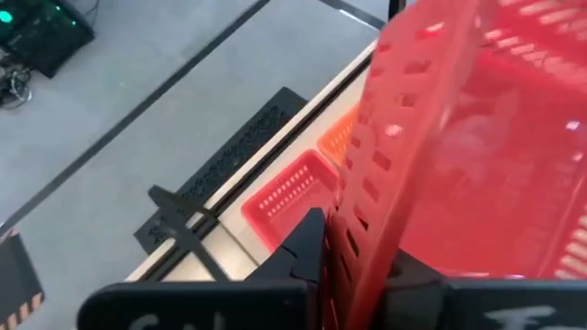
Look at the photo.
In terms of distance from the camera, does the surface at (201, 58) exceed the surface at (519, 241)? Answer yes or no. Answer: yes
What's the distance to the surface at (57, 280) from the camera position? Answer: about 1.49 meters
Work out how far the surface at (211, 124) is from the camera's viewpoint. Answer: about 1.69 meters
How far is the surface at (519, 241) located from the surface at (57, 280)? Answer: about 1.94 meters
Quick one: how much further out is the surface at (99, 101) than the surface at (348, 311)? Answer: about 1.95 meters
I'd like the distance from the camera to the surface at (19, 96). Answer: about 2.24 meters
